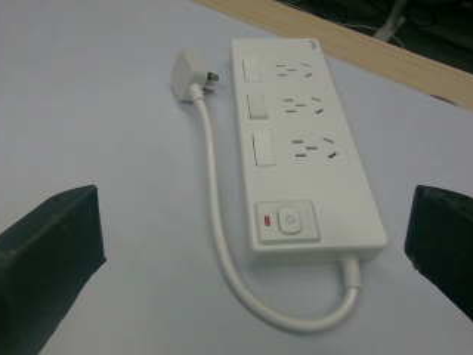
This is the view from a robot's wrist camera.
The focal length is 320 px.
> Which direction, left or right, in the image should the power strip at pixel x=314, y=218 be carried to place it onto the plug at pixel x=189, y=73?
left
> If a horizontal line sweeps up the photo from its bottom edge, which would it touch first, the power strip at pixel x=314, y=218 or the plug at pixel x=189, y=73?
the power strip
> To approach the plug at pixel x=189, y=73 from the side away from the power strip at pixel x=314, y=218, do I come in from the left or right, in the camera view?
left
